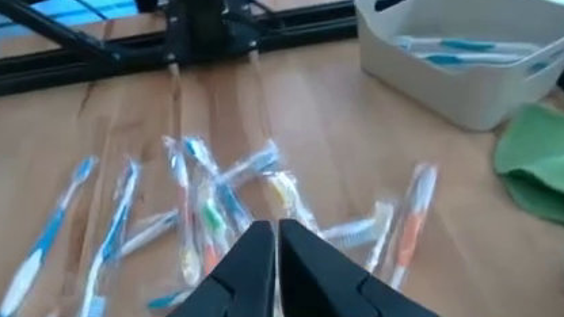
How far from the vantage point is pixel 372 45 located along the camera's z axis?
501mm

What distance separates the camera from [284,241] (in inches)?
3.61

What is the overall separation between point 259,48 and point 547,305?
42.2 centimetres

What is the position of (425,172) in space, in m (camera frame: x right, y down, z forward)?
(0.127, 0.013, 0.410)

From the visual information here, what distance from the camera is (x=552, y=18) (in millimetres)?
460

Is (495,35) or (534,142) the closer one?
(534,142)

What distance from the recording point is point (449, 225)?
374mm

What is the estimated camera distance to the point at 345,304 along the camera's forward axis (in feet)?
0.213

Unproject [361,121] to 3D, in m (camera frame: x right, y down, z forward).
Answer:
(0.082, -0.039, 0.476)

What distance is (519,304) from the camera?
323mm

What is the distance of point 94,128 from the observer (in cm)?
49.8

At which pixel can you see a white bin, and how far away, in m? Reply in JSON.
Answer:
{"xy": [471, 41], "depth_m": 0.507}

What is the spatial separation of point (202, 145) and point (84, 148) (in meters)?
0.139

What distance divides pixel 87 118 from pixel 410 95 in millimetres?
375

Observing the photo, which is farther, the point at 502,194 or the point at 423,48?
the point at 423,48

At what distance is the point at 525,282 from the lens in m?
0.334

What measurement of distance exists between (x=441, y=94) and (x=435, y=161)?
0.236 feet

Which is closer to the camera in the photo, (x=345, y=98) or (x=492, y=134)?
(x=492, y=134)
